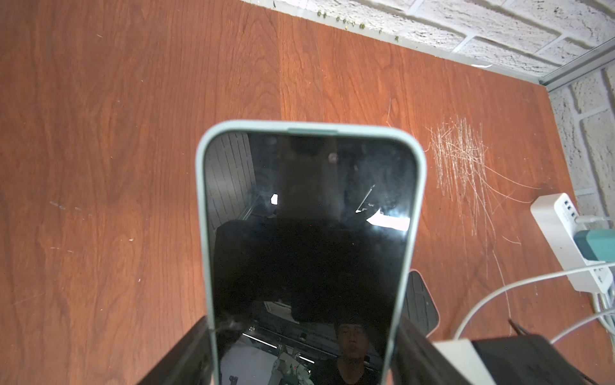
[request] Determine whether the point at 97,230 is positioned at a distance of less than 40 centimeters from the camera. (Y/N)
[reply] Y.
[request] I want to know how far the point at 447,243 is from the camera.
[reply] Around 30.4 centimeters.
[request] Find the table. Give the pixel, then the depth in cm.
[reply] 99,167, 20.3 centimeters
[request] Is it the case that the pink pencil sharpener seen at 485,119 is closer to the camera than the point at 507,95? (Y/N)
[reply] This photo doesn't show any pink pencil sharpener.
